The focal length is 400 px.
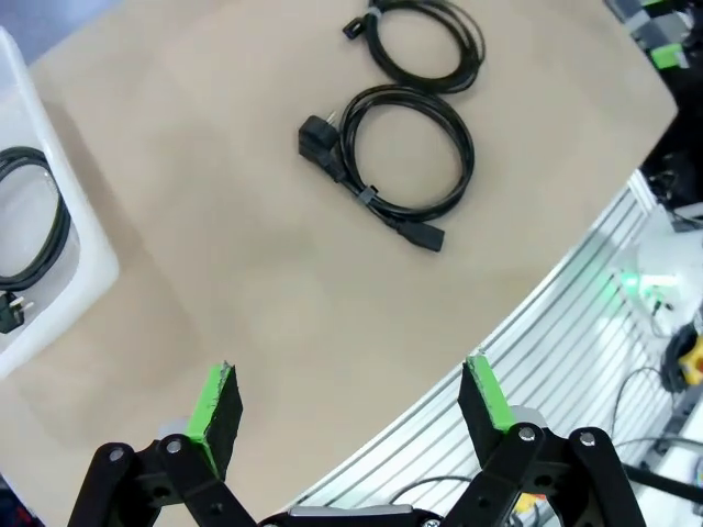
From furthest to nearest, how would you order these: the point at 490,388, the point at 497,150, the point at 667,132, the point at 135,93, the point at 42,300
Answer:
the point at 667,132, the point at 497,150, the point at 135,93, the point at 42,300, the point at 490,388

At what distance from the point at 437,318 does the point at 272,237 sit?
185mm

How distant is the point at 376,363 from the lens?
1.263 ft

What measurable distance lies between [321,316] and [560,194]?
1.095 ft

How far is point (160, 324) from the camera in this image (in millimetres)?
348

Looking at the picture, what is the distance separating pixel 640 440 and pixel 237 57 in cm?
99.4

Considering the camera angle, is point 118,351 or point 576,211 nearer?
point 118,351

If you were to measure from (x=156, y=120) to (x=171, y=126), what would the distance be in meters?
0.021

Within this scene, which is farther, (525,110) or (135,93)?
(525,110)

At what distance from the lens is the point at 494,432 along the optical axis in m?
0.099

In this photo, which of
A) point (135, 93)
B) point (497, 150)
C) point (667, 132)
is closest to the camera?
point (135, 93)

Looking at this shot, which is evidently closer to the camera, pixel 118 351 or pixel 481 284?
pixel 118 351

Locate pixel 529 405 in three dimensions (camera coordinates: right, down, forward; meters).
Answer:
(0.295, 0.222, 0.582)

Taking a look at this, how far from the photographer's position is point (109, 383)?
1.086ft

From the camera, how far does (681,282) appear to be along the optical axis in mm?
543

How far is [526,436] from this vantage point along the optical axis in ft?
0.306

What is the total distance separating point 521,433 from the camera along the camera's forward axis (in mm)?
95

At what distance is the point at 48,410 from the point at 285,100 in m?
0.417

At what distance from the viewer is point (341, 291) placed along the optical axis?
0.385 m

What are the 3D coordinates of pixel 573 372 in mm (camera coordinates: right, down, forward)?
(391, 179, 604)

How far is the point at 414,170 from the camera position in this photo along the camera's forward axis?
41.1 cm

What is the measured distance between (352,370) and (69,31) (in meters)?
0.541

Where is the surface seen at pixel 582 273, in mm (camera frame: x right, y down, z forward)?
(412, 6, 622)
